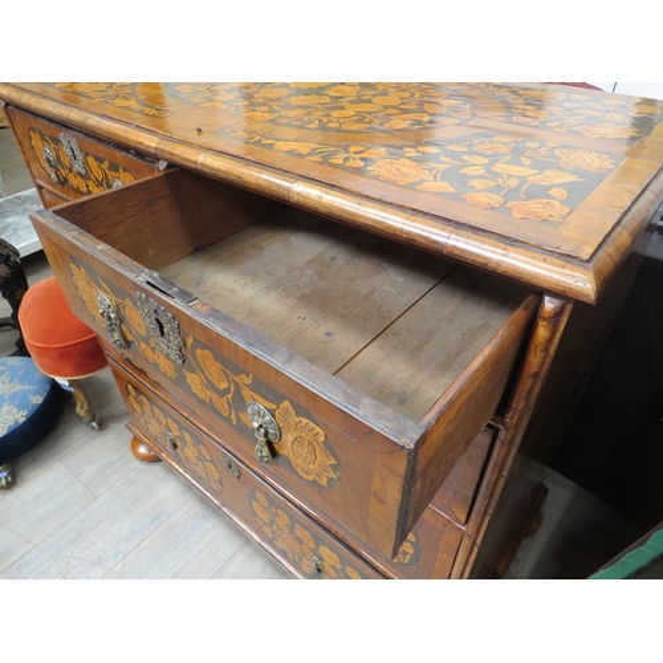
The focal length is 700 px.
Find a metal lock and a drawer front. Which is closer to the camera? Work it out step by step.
Metal lock: pixel (161, 326), depth ≈ 64.1 cm
Drawer front: pixel (272, 382), depth ≈ 54.9 cm
Depths: 54.9 < 64.1
Closer: drawer front
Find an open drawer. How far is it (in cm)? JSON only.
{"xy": [295, 341], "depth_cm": 70.5}
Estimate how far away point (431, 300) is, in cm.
74.3
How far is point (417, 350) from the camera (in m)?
0.68
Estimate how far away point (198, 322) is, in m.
0.58
